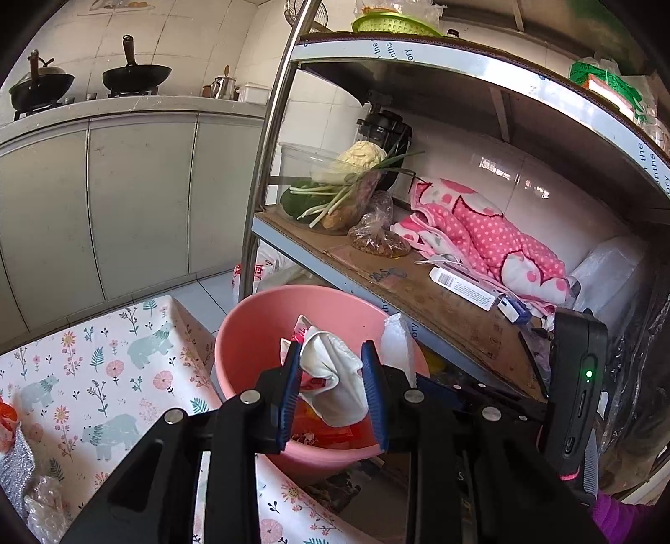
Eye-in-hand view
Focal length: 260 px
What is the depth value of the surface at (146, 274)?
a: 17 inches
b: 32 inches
b

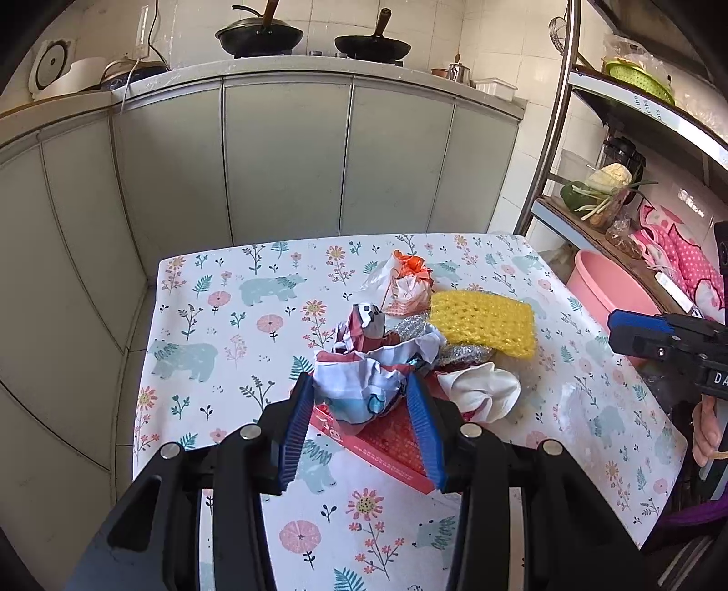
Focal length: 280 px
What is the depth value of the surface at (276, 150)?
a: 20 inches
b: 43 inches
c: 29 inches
c

